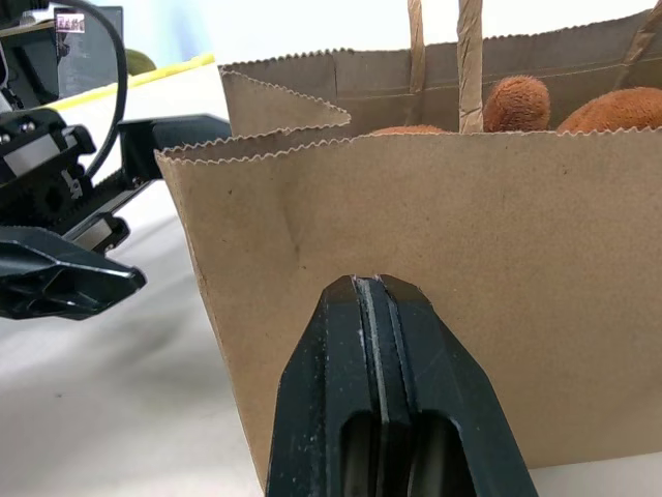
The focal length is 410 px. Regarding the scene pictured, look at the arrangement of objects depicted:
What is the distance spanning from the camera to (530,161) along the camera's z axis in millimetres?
92

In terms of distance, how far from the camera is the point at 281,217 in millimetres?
94

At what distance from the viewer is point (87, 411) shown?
0.638 feet

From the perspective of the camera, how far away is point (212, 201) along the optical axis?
0.091 meters

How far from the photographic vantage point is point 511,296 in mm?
107

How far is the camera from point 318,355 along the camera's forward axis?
0.218ft

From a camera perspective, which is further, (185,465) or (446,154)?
(185,465)

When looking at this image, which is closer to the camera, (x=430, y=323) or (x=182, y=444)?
(x=430, y=323)

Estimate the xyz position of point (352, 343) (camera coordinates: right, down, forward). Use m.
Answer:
(0.004, 0.015, 0.066)

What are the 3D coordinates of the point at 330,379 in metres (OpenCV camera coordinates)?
(0.001, 0.019, 0.061)

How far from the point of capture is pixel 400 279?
0.103 meters

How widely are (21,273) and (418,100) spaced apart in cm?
18.6

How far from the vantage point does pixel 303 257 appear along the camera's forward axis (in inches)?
3.93

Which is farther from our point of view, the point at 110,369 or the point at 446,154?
the point at 110,369

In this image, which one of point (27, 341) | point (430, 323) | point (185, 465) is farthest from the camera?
point (27, 341)

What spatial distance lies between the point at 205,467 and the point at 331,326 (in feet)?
0.428

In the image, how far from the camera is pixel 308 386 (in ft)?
0.202

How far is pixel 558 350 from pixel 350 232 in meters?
0.070

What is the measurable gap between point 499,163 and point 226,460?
0.497ft

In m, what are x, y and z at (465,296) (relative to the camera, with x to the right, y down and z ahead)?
(0.037, 0.012, 0.106)

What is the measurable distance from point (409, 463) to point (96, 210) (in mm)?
178

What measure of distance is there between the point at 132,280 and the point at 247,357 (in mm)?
39

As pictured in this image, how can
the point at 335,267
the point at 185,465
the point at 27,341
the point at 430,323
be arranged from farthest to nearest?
the point at 27,341
the point at 185,465
the point at 335,267
the point at 430,323
